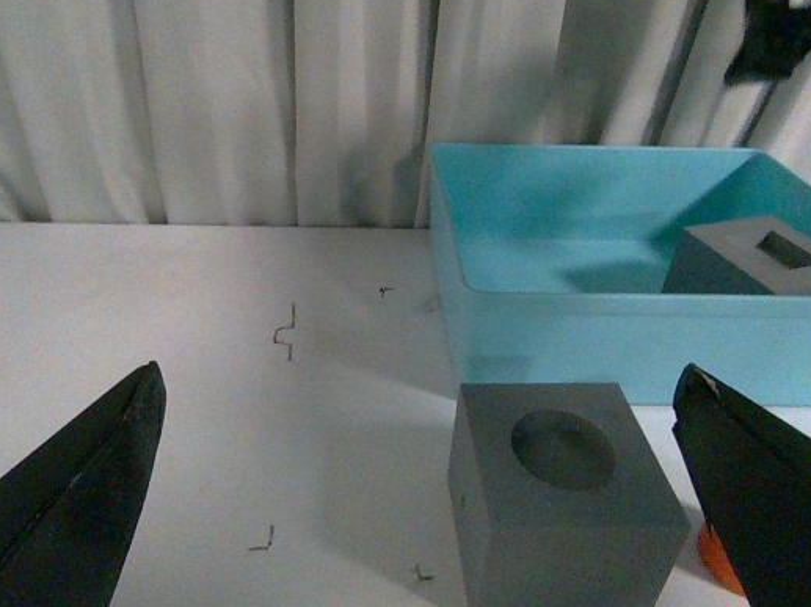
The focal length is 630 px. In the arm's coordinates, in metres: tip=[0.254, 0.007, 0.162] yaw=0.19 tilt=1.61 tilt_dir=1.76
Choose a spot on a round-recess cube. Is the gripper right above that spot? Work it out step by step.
Round-recess cube: pixel (562, 490)
Where the gripper would land: below the picture
Error right in the picture ≈ 0.094 m
Error up in the picture ≈ 0.119 m
Picture right, in the arm's axes = (cos(yaw), sin(yaw)) = (cos(0.19), sin(0.19)) = (0.982, 0.189)
Picture up, in the arm's axes = (-sin(yaw), cos(yaw)) = (-0.189, 0.982)
Move = error right × picture right + error up × picture up = 0.094 × (0.982, 0.189) + 0.119 × (-0.189, 0.982) = (0.070, 0.135) m
Goal = tip + move = (0.254, 0.007) + (0.070, 0.135) = (0.324, 0.142) m
Length of the move = √(0.070² + 0.135²) = 0.152 m
Lined up (within 0.02 m)? 0.152 ≥ 0.02, so no
